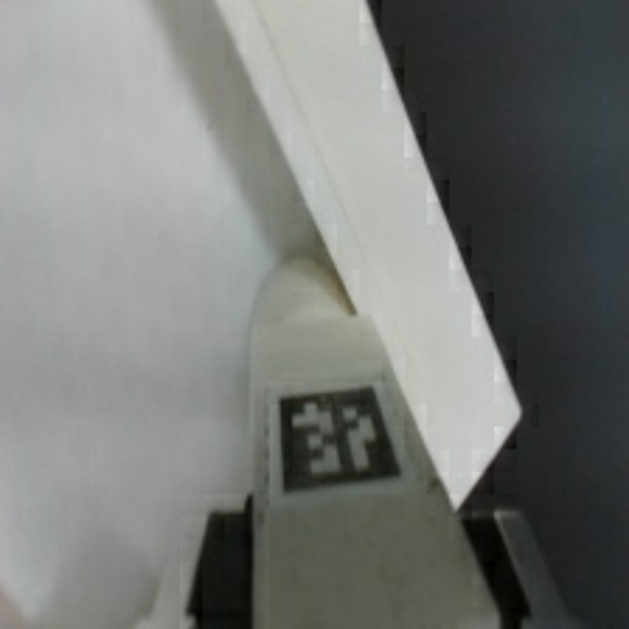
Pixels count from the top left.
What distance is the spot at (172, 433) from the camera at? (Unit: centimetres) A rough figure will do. 15 centimetres
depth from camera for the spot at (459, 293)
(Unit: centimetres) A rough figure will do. 12 centimetres
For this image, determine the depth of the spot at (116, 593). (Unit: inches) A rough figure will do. 6 inches
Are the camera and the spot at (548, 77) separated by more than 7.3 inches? No
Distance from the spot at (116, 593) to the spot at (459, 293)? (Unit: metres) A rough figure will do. 0.13 metres
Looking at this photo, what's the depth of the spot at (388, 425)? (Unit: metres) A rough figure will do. 0.08 metres
